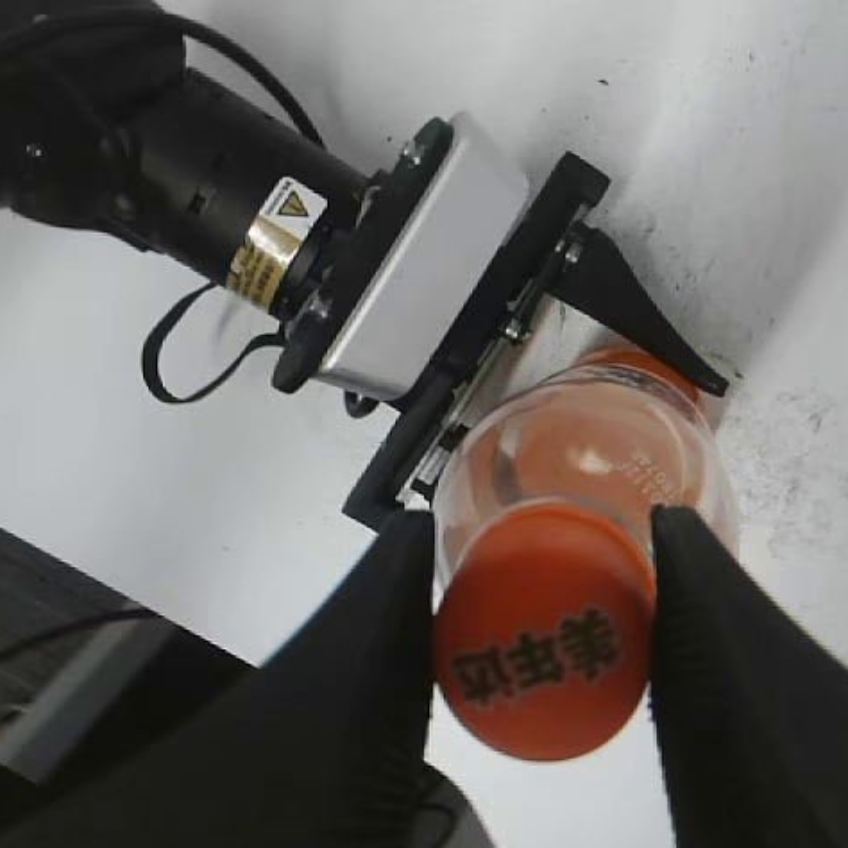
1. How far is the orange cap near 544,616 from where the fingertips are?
1.4 cm
